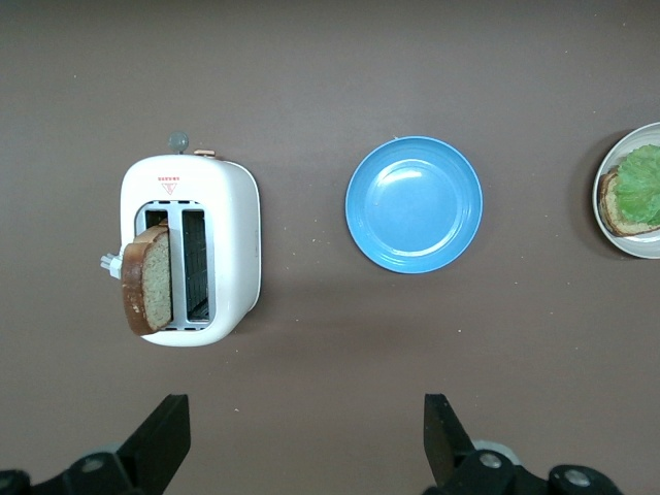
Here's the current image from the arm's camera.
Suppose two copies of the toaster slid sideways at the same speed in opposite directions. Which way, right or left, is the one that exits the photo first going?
left
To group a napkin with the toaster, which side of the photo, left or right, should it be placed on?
left
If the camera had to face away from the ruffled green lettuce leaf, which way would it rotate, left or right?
left
